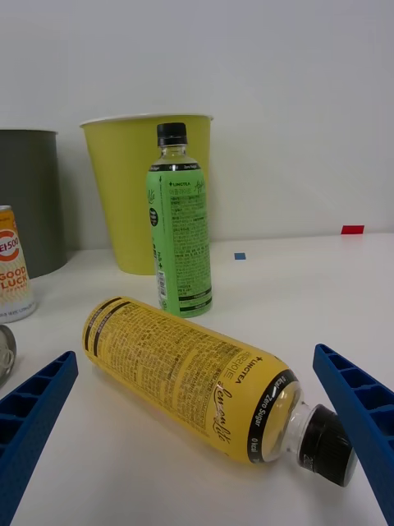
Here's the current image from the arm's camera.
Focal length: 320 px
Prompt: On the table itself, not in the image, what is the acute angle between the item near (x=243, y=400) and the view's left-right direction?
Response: 41°.

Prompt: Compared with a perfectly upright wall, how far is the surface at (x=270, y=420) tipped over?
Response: 15°.

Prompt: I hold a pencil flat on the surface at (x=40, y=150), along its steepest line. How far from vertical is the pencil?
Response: 9°.

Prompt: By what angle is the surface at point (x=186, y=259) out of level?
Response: 89°.

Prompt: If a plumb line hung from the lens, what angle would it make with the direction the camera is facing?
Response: 71°.

